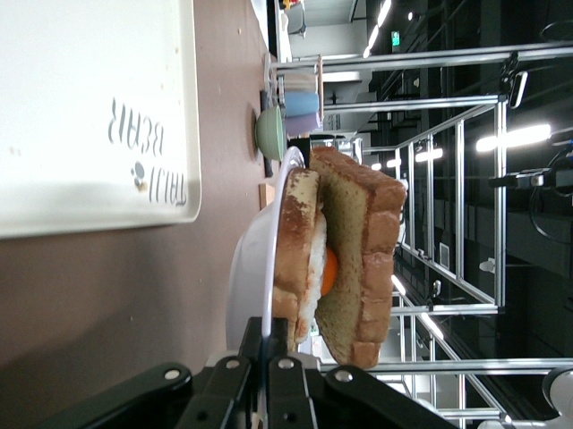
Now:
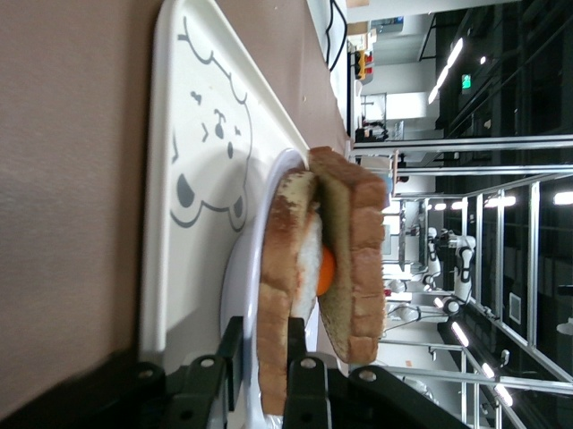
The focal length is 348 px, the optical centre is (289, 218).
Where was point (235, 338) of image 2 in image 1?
on the gripper
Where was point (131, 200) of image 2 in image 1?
out of view
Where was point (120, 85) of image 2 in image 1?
out of view
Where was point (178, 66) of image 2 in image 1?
out of view
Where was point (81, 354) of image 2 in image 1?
out of view
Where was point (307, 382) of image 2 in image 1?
on the gripper
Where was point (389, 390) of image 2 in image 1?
on the gripper
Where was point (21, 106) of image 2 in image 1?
out of view
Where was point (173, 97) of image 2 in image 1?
out of view
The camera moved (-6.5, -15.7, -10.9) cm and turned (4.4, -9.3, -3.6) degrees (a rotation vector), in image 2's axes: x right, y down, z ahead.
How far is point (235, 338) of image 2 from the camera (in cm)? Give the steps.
Match in image 1: it moves with the camera, so can't triangulate
Estimated depth ≈ 14.2 cm
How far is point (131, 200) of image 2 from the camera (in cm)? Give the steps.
Match in image 1: out of view, so can't triangulate
Estimated depth ≈ 13.5 cm
